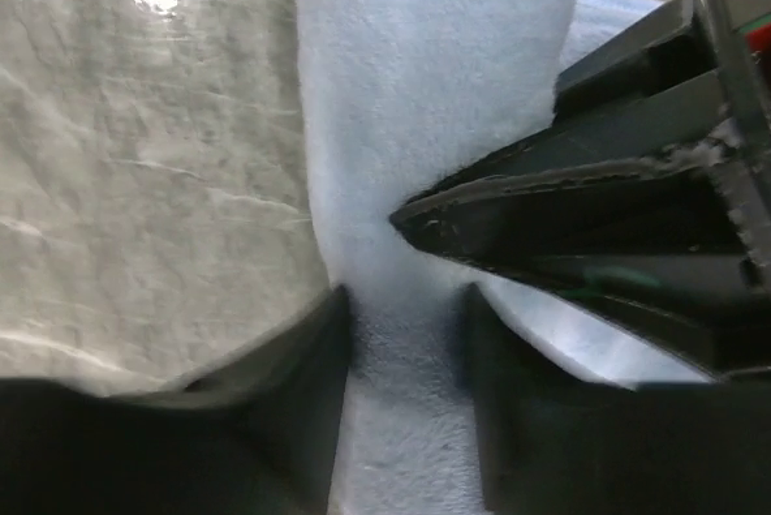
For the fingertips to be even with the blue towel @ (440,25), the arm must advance 1.9 centimetres.
